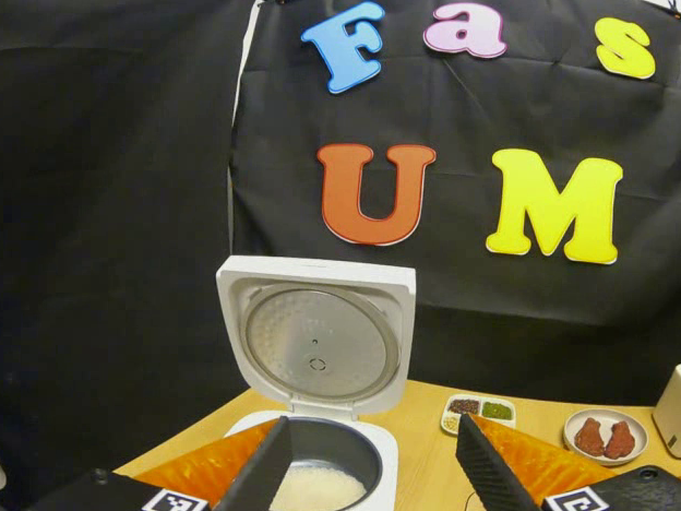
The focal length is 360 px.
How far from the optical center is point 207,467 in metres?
0.09

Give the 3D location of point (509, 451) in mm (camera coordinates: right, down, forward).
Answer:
(58, 80, 96)

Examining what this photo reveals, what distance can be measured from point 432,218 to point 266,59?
2.460ft

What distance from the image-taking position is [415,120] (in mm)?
804

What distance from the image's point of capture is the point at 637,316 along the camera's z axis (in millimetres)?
615

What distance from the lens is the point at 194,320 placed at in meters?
0.91

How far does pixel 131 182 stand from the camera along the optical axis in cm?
73.1

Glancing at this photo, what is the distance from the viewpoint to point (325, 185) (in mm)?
906

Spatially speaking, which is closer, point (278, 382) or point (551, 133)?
point (278, 382)

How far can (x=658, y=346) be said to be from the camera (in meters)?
0.58

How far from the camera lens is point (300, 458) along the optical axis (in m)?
0.41

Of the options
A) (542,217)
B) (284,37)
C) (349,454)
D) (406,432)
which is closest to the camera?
(349,454)

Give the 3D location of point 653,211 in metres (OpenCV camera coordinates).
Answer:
(0.757, -0.140, 0.593)

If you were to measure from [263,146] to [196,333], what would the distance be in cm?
62.7

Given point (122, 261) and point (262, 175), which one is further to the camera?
point (262, 175)

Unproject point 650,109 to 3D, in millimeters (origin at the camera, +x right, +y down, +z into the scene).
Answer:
(768, -451, 544)

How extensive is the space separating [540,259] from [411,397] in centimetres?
47.6

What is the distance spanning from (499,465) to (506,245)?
0.76 metres

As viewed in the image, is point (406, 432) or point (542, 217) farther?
point (542, 217)

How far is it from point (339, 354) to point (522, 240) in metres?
0.58

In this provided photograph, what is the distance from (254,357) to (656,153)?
1010 mm

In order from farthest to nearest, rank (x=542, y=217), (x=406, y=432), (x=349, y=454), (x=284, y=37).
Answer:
(x=284, y=37), (x=542, y=217), (x=406, y=432), (x=349, y=454)

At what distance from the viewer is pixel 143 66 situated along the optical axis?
66.3 centimetres
